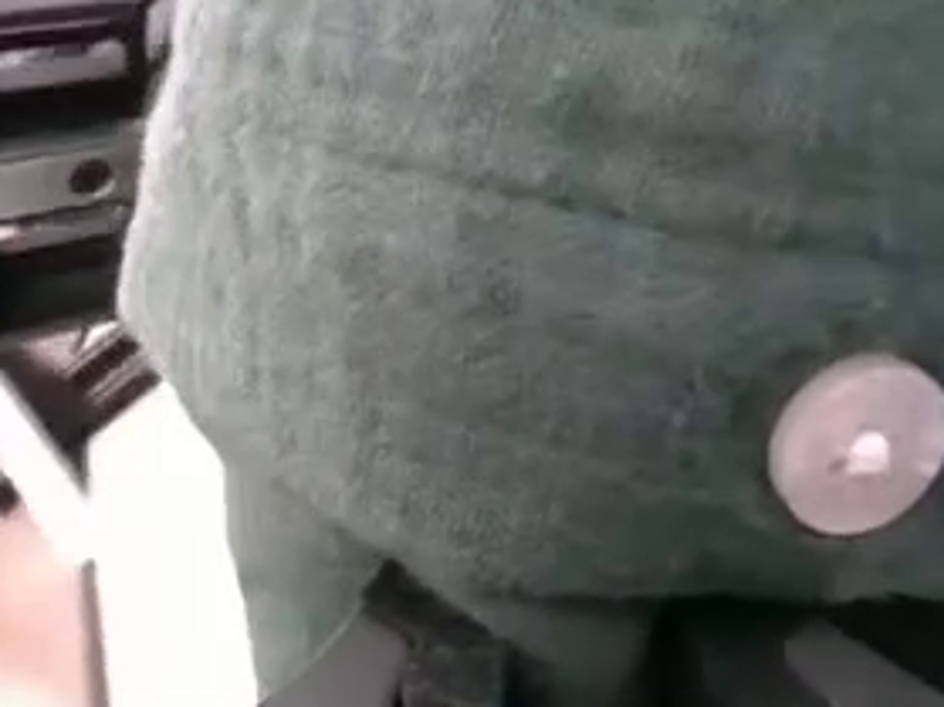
1. How far apart, point to point, are the cloth seen at (759, 45) and the white button seen at (864, 417)?
2.6 cm
2. How wide must the gripper open to fit around the white button seen at (864, 417)?
1.3 cm
3. How far into the scene is the white button seen at (864, 417), counting from the camera?
7.4 cm
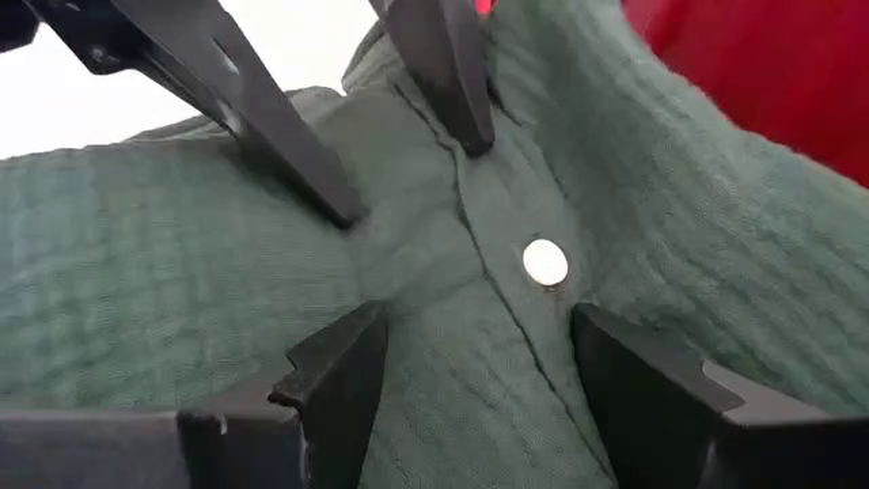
4. How far into the scene is the white button seen at (545, 260), counting from the camera?
11.5 cm
